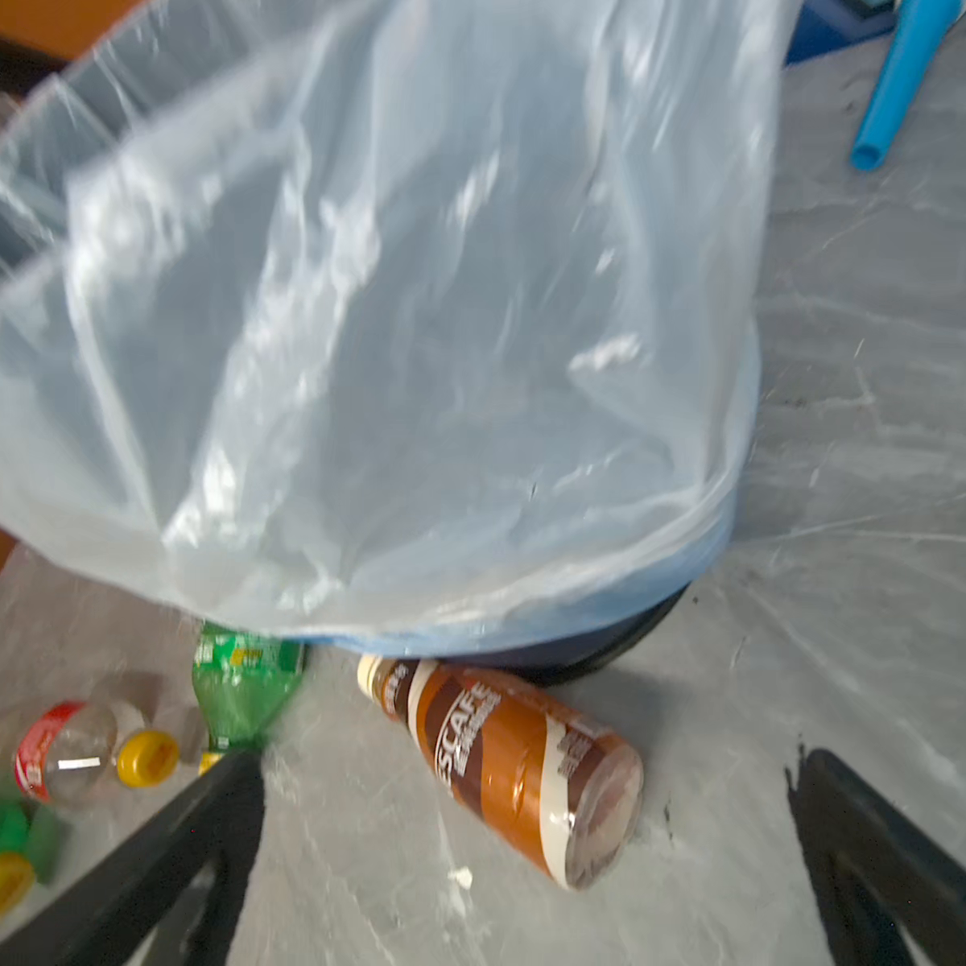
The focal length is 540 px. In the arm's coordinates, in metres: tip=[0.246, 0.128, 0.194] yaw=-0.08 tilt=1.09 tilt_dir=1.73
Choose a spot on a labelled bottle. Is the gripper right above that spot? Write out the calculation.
Labelled bottle: pixel (525, 759)
Spot straight below the gripper: (694, 812)
Offset right in the picture ≈ -0.052 m
Offset up in the picture ≈ 0.016 m
Picture right, in the arm's axes = (cos(yaw), sin(yaw)) = (cos(-0.08), sin(-0.08)) = (0.997, -0.080)
Picture up, in the arm's axes = (-sin(yaw), cos(yaw)) = (0.080, 0.997)
Move = offset right × picture right + offset up × picture up = -0.052 × (0.997, -0.080) + 0.016 × (0.080, 0.997) = (-0.051, 0.020) m
Goal = tip + move = (0.246, 0.128) + (-0.051, 0.020) = (0.195, 0.148) m
Length of the move = √((-0.051)² + 0.020²) = 0.055 m
Lined up (within 0.02 m)? 0.055 ≥ 0.02, so no
